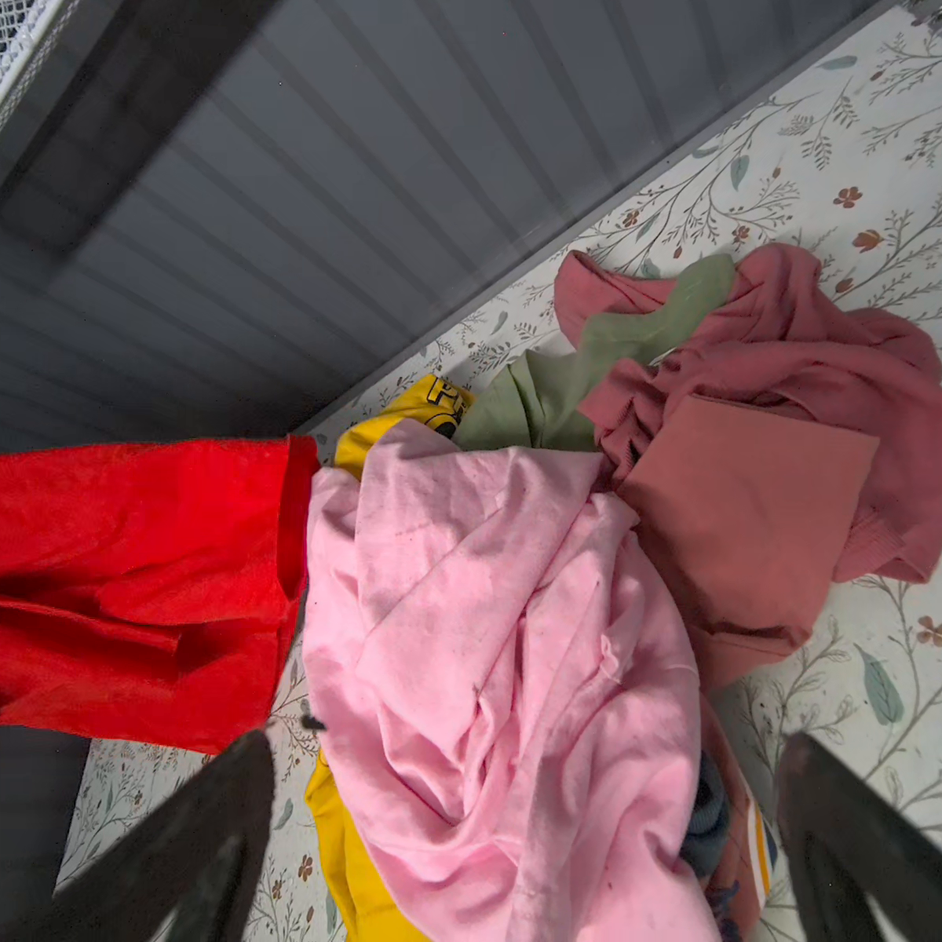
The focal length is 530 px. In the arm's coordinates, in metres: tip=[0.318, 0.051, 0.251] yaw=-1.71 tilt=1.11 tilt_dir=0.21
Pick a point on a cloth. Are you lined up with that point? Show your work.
Cloth: at (744, 485)
Spot straight below the gripper: (785, 779)
Error right in the picture ≈ 0.023 m, ignoring height (the point only appears left of the landing spot because of the viewpoint)
Error up in the picture ≈ 0.116 m
Picture right, in the arm's axes = (cos(yaw), sin(yaw)) = (cos(-1.71), sin(-1.71)) = (-0.139, -0.990)
Picture up, in the arm's axes = (-sin(yaw), cos(yaw)) = (0.990, -0.139)
Move = error right × picture right + error up × picture up = 0.023 × (-0.139, -0.990) + 0.116 × (0.990, -0.139) = (0.112, -0.039) m
Target = tip + move = (0.318, 0.051) + (0.112, -0.039) = (0.430, 0.012) m
Distance to move = √(0.112² + (-0.039)²) = 0.119 m
Lined up (within 0.02 m)? 0.119 ≥ 0.02, so no
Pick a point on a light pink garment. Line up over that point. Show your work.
Light pink garment: at (498, 659)
Spot straight below the gripper: (785, 779)
Error right in the picture ≈ -0.101 m
Error up in the picture ≈ 0.049 m
Picture right, in the arm's axes = (cos(yaw), sin(yaw)) = (cos(-1.71), sin(-1.71)) = (-0.139, -0.990)
Picture up, in the arm's axes = (-sin(yaw), cos(yaw)) = (0.990, -0.139)
Move = error right × picture right + error up × picture up = -0.101 × (-0.139, -0.990) + 0.049 × (0.990, -0.139) = (0.063, 0.093) m
Target = tip + move = (0.318, 0.051) + (0.063, 0.093) = (0.381, 0.144) m
Distance to move = √(0.063² + 0.093²) = 0.112 m
Lined up to begin with (within 0.02 m)? 0.112 ≥ 0.02, so no
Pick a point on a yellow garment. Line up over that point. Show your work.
Yellow garment: at (436, 400)
Spot straight below the gripper: (785, 779)
Error right in the picture ≈ -0.189 m
Error up in the picture ≈ 0.250 m
Picture right, in the arm's axes = (cos(yaw), sin(yaw)) = (cos(-1.71), sin(-1.71)) = (-0.139, -0.990)
Picture up, in the arm's axes = (-sin(yaw), cos(yaw)) = (0.990, -0.139)
Move = error right × picture right + error up × picture up = -0.189 × (-0.139, -0.990) + 0.250 × (0.990, -0.139) = (0.274, 0.152) m
Target = tip + move = (0.318, 0.051) + (0.274, 0.152) = (0.592, 0.203) m
Distance to move = √(0.274² + 0.152²) = 0.313 m
Lined up to begin with (within 0.02 m)? 0.313 ≥ 0.02, so no
